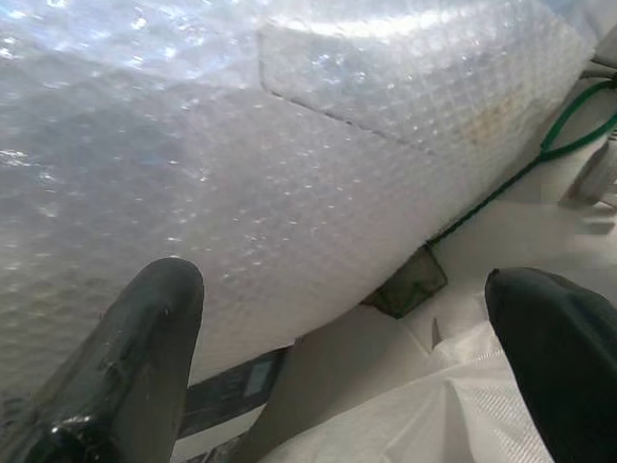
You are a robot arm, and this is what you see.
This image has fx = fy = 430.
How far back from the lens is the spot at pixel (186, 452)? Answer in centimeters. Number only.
39.3
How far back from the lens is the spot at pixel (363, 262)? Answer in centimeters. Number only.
27.0
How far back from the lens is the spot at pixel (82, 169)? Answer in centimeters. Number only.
12.5
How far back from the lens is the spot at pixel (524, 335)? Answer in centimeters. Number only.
8.5
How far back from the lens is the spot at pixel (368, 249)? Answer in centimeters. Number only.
25.9
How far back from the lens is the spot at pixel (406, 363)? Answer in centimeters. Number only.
45.4
